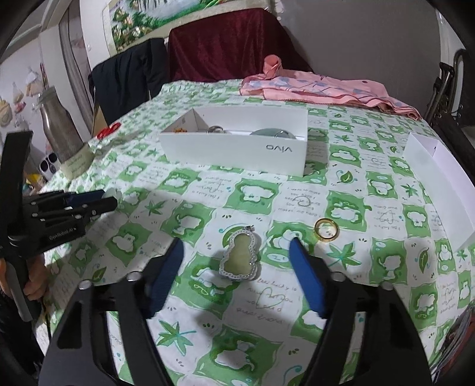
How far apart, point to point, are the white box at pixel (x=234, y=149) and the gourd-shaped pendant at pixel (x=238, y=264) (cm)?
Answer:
12.2 cm
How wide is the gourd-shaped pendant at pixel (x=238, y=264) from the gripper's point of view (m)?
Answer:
0.024 m
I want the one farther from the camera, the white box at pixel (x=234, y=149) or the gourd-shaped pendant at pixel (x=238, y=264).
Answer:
the white box
